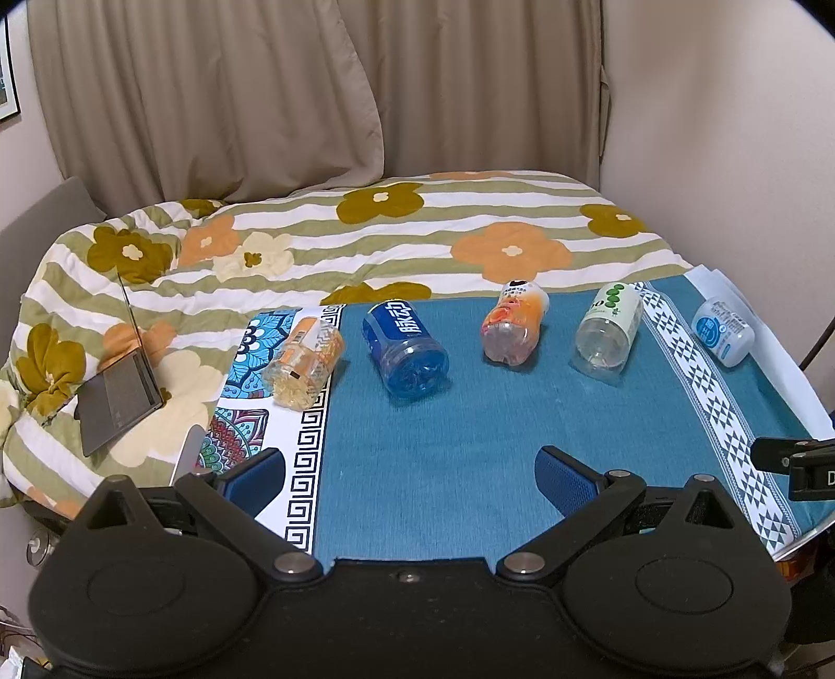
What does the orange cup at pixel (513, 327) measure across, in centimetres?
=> About 5.6 centimetres, judging by the image.
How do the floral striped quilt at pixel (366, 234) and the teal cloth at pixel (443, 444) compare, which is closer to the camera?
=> The teal cloth is closest.
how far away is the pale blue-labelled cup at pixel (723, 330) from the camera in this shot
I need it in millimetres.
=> 349 millimetres.
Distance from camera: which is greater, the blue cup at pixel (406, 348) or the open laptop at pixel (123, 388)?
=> It would be the open laptop.
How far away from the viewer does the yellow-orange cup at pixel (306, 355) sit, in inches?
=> Estimated at 14.3 inches.
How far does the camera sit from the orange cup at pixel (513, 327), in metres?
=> About 0.368 metres from the camera.
